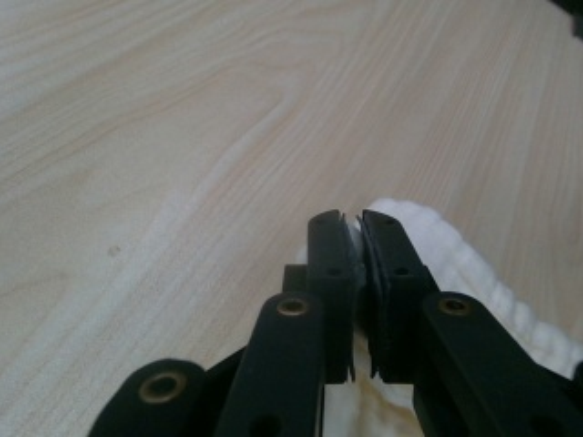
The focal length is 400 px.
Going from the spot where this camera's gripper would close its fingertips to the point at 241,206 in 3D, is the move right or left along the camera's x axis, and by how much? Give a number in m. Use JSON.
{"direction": "left", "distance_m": 0.034}

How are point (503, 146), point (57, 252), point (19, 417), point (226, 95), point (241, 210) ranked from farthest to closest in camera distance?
1. point (503, 146)
2. point (226, 95)
3. point (241, 210)
4. point (57, 252)
5. point (19, 417)

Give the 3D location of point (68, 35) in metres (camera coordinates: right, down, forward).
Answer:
(-0.088, -0.073, 0.161)

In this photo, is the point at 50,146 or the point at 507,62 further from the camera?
the point at 507,62

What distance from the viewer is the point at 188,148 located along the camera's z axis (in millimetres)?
151

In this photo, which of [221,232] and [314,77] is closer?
[221,232]

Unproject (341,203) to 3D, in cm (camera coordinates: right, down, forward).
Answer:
(2.1, -0.6, 16.0)

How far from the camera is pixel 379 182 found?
17.1cm

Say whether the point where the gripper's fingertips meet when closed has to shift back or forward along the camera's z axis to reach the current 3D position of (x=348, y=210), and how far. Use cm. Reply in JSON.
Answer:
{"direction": "forward", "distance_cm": 4.7}

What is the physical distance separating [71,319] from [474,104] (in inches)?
8.91

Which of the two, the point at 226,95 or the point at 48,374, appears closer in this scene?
the point at 48,374

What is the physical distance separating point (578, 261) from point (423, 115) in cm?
10.7

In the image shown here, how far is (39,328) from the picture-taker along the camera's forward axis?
10.9cm

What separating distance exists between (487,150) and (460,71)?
0.063m

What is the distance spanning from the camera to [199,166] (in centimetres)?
14.9

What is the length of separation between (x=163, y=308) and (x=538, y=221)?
0.597 feet

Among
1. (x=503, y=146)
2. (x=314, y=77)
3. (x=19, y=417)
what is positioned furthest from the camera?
(x=503, y=146)

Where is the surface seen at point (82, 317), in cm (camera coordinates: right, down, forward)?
(-5.8, 2.8, 11.3)

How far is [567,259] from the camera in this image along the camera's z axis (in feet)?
0.614

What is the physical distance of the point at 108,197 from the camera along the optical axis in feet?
0.435

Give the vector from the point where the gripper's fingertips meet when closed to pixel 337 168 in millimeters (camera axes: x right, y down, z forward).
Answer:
(4, -29, 56)

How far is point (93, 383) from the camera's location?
0.106m

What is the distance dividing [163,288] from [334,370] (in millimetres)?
70

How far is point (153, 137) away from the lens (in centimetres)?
14.9

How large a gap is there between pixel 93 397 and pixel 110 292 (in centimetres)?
2.9

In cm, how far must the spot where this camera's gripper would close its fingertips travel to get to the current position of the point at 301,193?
4.8

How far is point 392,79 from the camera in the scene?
21.5 centimetres
